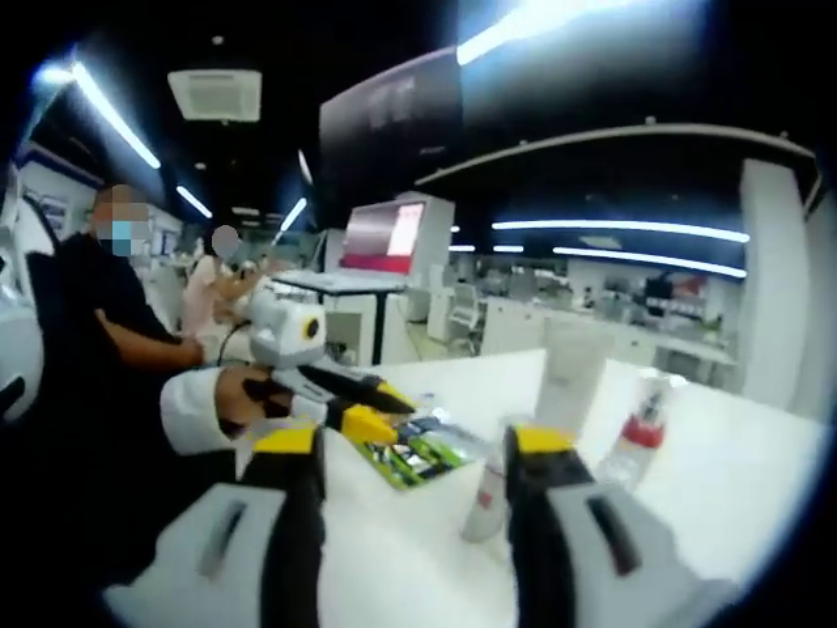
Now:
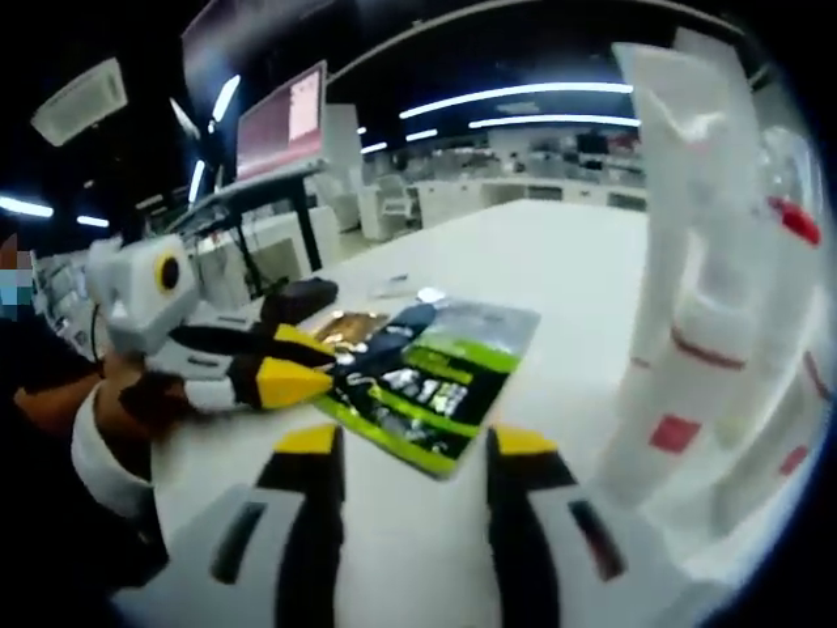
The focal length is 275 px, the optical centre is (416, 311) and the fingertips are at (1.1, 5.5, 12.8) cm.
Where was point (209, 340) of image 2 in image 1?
[324, 379]
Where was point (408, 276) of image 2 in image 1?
[434, 395]
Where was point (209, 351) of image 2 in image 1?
[320, 385]
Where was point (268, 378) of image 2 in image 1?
[352, 415]
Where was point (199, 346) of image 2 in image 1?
[314, 380]
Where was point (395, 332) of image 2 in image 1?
[410, 427]
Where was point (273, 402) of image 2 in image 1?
[347, 432]
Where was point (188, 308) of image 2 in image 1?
[317, 356]
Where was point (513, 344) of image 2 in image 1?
[468, 456]
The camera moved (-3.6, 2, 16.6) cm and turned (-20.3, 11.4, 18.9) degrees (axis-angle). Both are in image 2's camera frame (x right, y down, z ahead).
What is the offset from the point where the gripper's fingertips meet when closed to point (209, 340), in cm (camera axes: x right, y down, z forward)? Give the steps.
Match in image 1: (324, 379)
Lens distortion: too large to triangulate
Depth by eye ≈ 17.0 cm
Right of the camera ≈ -16.2 cm
Down from the camera ≈ 2.3 cm
From the fingertips = (right, down, depth) - fingertips = (-16.2, 2.3, 17.0) - (1.1, 5.5, 12.8) = (-17.3, -3.2, 4.2) cm
If I closed now, would that point be between the fingertips? no
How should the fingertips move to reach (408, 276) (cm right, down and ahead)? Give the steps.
Match in image 1: (434, 395)
Lens distortion: too large to triangulate
Depth by eye ≈ 35.5 cm
Right of the camera = (x - centre x) × depth / focal length = (408 - 416) × 35.5 / 275 = -1.0 cm
Down from the camera = (y - centre y) × depth / focal length = (276 - 311) × 35.5 / 275 = -4.5 cm
From the fingertips = (right, down, depth) - fingertips = (-1.0, -4.5, 35.5) - (1.1, 5.5, 12.8) = (-2.1, -10.0, 22.7) cm
If I closed now, would that point be between the fingertips? no
